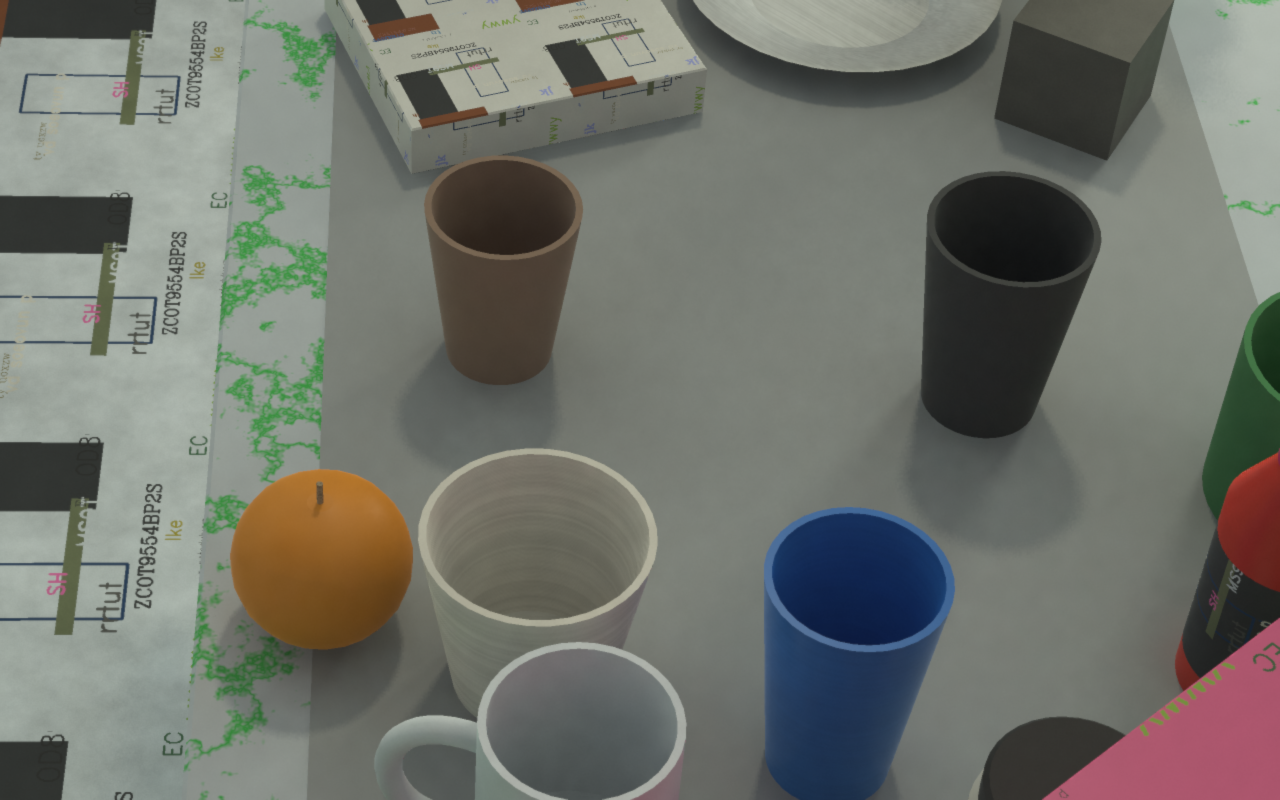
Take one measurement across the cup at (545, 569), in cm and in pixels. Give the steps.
Real size ≈ 8.6 cm
Opposite edges: (432, 598), (657, 542)
Size in pixels = √((657 - 432)² + (598 - 542)²) = 232 px
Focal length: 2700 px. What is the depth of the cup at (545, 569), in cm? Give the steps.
Distance from the camera = focal length × real size / size in pixels = 2700 × 8.6 / 232 = 100.1 cm
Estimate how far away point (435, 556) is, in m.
1.009
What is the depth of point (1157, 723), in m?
0.780
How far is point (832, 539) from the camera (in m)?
0.988
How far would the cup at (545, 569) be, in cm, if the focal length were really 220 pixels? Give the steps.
Distance from the camera = focal length × real size / size in pixels = 220 × 8.6 / 232 = 8.2 cm
